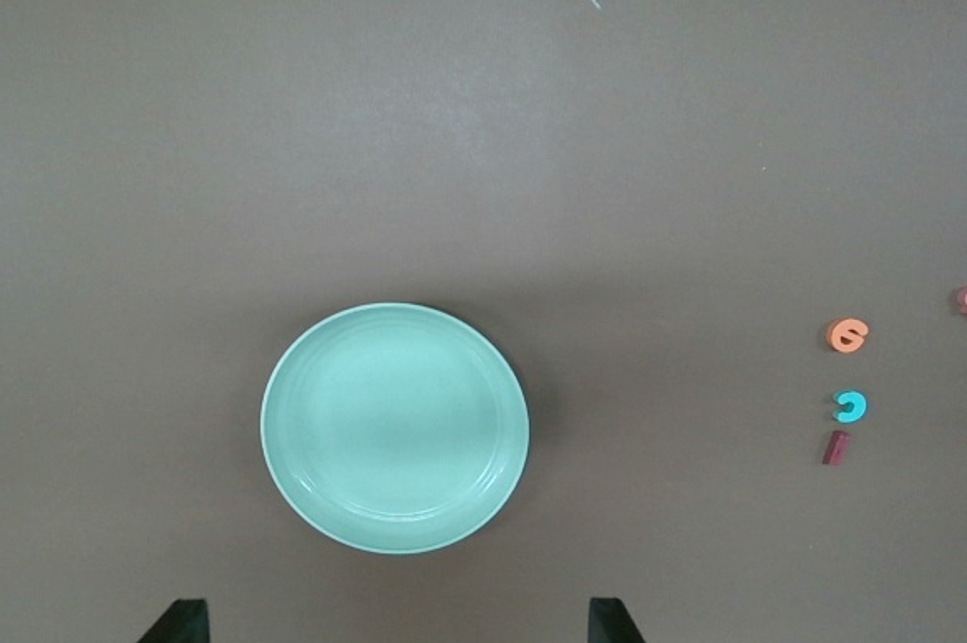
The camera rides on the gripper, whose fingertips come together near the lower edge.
In this wrist-cam shot, is the green plate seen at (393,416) on the left or the right side of the fingers? Reply in plain English.
=> Easy: left.
